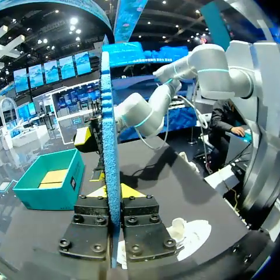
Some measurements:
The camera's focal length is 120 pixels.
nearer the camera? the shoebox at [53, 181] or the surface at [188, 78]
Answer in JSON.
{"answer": "surface at [188, 78]"}
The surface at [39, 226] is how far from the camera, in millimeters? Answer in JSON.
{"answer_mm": 288}
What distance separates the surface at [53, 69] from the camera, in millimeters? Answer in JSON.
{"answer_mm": 4488}
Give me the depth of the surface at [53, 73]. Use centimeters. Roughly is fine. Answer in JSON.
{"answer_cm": 457}
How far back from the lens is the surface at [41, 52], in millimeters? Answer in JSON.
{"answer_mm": 3622}
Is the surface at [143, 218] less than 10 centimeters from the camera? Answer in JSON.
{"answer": true}
